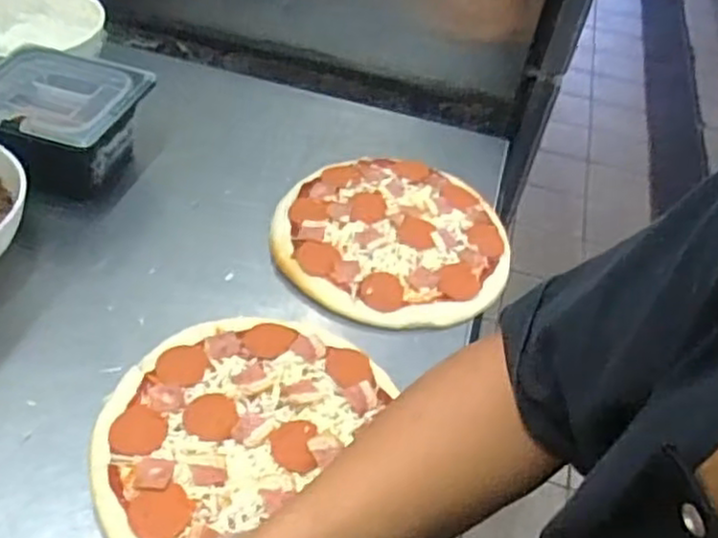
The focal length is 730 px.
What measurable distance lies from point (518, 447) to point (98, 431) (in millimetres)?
348

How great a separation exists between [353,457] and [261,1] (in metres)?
0.864

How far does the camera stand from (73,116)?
0.764 meters

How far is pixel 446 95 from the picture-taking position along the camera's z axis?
42.77 inches

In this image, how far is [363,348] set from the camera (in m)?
0.695

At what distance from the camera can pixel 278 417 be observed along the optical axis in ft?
2.003

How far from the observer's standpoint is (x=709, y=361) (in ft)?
0.896

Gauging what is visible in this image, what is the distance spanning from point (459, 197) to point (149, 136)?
1.291 ft

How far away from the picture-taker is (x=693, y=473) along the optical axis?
0.248 m

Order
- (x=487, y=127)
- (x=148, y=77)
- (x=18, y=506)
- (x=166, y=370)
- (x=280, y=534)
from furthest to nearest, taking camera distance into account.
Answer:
(x=487, y=127), (x=148, y=77), (x=166, y=370), (x=18, y=506), (x=280, y=534)

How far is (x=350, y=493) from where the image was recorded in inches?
14.77

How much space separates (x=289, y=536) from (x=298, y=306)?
0.384m

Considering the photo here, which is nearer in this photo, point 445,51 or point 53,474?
point 53,474

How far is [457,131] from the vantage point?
1.027 metres

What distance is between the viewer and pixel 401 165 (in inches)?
34.27

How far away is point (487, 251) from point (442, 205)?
77 millimetres

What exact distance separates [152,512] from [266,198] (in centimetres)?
41.4

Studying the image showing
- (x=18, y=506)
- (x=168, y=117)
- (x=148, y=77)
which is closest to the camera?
(x=18, y=506)

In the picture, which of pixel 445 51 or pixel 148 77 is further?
pixel 445 51

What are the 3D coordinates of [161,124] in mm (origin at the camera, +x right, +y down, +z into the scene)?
(-254, -186, 919)

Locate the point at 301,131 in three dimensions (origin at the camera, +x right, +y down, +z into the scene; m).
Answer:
(-0.079, -0.187, 0.978)

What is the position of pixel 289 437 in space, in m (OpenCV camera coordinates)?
(-0.057, 0.137, 0.596)

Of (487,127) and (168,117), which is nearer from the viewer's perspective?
(168,117)
